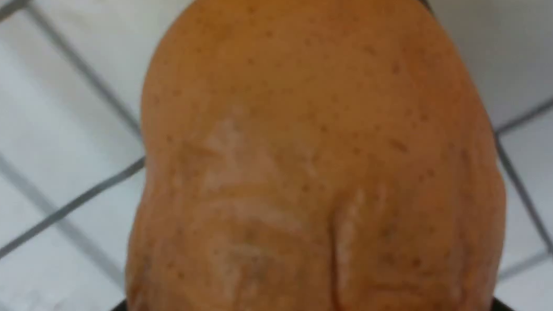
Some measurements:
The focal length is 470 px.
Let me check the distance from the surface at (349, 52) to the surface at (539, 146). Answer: It's about 9.0 centimeters.
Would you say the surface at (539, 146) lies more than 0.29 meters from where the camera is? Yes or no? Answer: no
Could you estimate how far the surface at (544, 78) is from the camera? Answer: 12.4 centimeters from the camera.
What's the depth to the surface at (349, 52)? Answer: It's 6.8 centimeters away.
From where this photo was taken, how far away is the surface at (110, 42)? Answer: 11.6 centimeters from the camera.
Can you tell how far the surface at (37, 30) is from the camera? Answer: About 11.5 centimeters from the camera.
